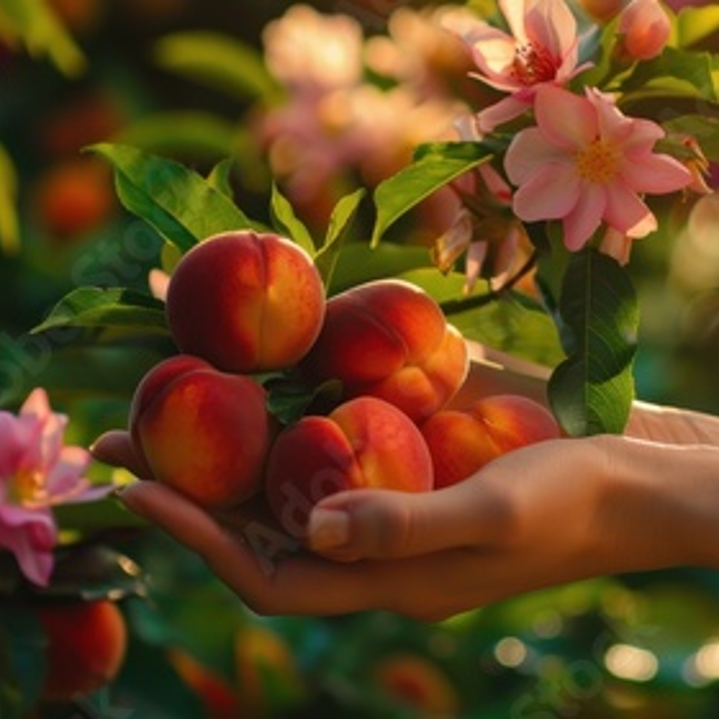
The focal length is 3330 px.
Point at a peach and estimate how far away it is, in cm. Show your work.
Location: (389, 347)
Endpoints: (322, 324), (466, 373)
Size in pixels = sqrt((466 - 322)**2 + (373 - 324)**2) = 152 px
Physical size ~ 4.8 cm
Distance from the camera = focal length * physical size / size in pixels = 3330 * 4.8 / 152 = 105.2 cm
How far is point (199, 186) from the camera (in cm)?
108.4
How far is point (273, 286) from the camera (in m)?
1.030
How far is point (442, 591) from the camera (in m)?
1.014
